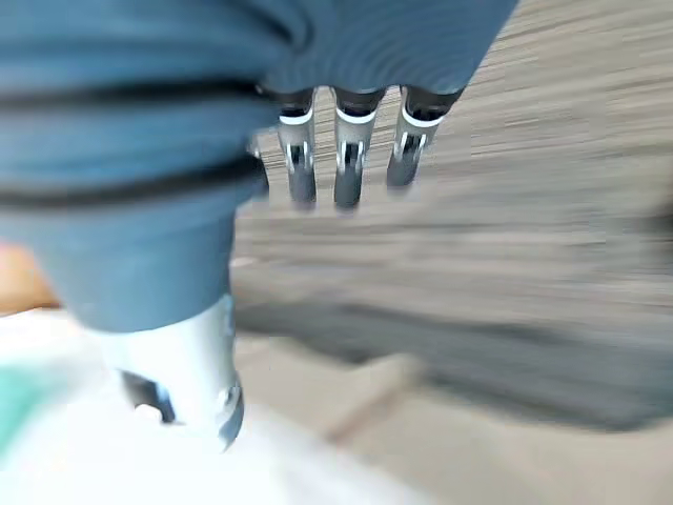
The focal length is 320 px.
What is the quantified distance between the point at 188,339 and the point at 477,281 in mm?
619

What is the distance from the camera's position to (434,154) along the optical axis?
690mm

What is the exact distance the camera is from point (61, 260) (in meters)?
0.062

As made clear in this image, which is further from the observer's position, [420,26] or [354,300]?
[354,300]

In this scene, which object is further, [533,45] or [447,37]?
[533,45]

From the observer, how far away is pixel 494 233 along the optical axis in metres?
0.604

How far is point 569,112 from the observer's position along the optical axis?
55.0 cm

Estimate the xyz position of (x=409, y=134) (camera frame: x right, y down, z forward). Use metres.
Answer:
(0.031, -0.050, 0.122)

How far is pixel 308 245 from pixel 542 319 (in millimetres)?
563

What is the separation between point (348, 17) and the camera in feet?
0.201

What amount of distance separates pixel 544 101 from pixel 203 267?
28.27 inches

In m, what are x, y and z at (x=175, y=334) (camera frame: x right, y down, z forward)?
(-0.040, 0.018, 0.082)

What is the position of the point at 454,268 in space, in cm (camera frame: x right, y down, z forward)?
(25.4, 1.2, 64.0)

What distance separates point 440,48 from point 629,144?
63.8cm

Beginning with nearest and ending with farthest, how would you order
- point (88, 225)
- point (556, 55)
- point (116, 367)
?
point (88, 225)
point (116, 367)
point (556, 55)

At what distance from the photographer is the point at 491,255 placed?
0.602 meters

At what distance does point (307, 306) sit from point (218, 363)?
777mm

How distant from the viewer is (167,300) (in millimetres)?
74

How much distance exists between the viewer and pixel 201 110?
0.054 metres

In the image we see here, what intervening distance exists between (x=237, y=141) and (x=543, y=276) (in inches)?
24.49

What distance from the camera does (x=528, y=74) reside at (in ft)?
1.956

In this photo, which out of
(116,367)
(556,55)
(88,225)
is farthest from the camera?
(556,55)

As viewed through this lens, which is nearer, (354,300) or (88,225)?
(88,225)
